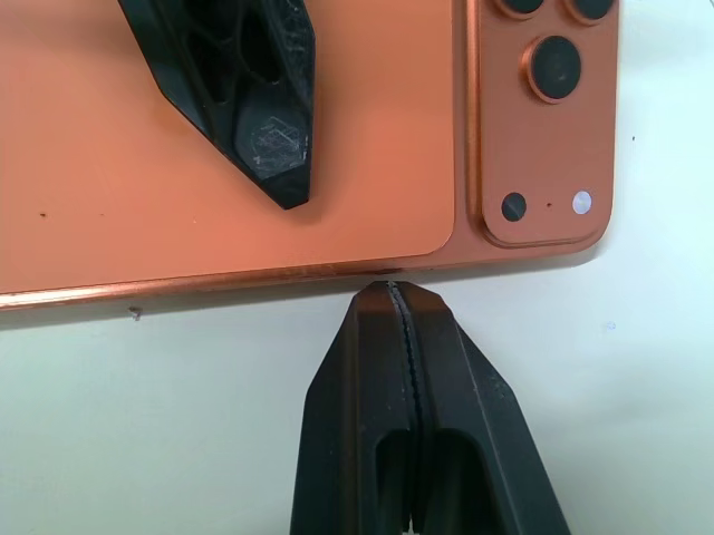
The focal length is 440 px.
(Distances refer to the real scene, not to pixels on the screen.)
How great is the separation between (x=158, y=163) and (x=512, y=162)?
0.256 feet

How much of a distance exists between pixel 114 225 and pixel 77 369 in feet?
0.10

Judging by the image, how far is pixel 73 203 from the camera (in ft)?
0.26

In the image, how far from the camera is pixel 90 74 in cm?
8.0

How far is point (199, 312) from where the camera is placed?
0.306 ft

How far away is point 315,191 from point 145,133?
34 mm

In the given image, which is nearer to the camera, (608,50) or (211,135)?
(211,135)

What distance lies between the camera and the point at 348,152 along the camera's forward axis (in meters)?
0.09

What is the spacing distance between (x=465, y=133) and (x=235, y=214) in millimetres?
56

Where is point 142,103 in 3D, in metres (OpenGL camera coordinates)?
(-0.039, 0.031, -0.082)

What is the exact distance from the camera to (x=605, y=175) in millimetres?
114

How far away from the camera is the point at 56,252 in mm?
80

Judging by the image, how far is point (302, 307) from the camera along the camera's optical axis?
97 mm

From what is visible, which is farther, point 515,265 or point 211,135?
point 515,265

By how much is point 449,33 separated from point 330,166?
0.04 m

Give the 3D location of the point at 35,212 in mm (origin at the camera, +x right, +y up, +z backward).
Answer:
(-57, 10, -79)

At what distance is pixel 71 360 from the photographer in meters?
0.09

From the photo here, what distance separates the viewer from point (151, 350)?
91 mm

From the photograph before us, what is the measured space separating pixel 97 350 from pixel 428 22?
9.9 cm

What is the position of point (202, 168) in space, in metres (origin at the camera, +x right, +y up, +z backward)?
(-0.029, 0.019, -0.086)

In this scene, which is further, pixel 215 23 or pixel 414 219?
pixel 414 219
